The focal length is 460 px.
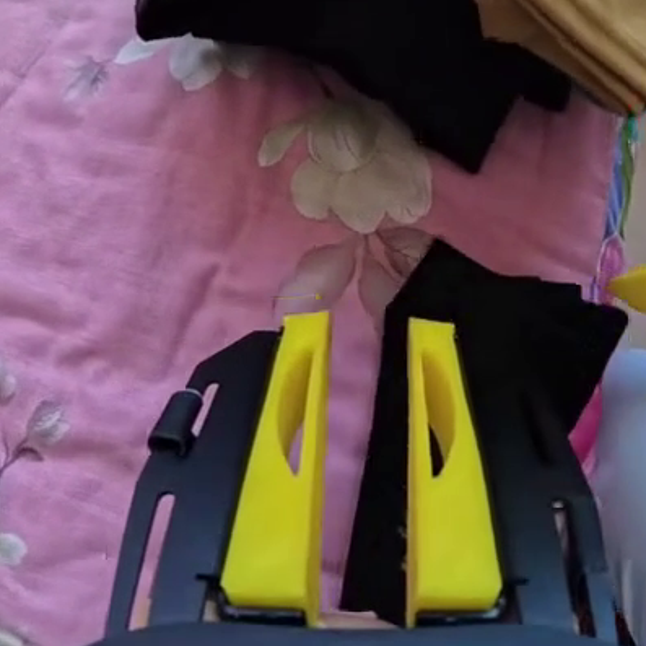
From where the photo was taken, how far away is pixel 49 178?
0.220 m

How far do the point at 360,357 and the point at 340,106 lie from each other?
5.18 inches

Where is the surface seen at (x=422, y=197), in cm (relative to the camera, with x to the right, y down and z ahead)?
(5.0, -6.3, 22.3)

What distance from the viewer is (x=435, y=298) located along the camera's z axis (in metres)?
0.218

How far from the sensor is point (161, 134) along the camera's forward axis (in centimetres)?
22.4

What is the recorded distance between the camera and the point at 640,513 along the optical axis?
0.241 meters

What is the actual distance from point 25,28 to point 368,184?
260 mm

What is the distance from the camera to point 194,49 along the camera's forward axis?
23.0cm

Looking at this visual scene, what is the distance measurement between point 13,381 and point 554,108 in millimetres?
329

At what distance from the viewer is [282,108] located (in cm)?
22.7

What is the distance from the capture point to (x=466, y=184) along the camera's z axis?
225 millimetres

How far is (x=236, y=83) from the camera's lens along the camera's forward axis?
0.229 m

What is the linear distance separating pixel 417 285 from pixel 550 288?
7.4 cm

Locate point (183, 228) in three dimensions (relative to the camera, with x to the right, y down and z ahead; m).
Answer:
(-0.069, -0.046, 0.219)

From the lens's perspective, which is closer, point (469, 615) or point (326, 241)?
point (469, 615)

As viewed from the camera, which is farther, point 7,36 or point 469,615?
point 7,36

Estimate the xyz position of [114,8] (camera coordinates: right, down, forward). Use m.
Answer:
(-0.138, -0.197, 0.238)

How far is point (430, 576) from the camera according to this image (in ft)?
0.206

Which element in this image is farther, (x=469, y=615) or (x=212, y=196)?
(x=212, y=196)

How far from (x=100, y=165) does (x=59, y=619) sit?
23.7 centimetres

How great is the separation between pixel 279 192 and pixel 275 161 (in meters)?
0.017
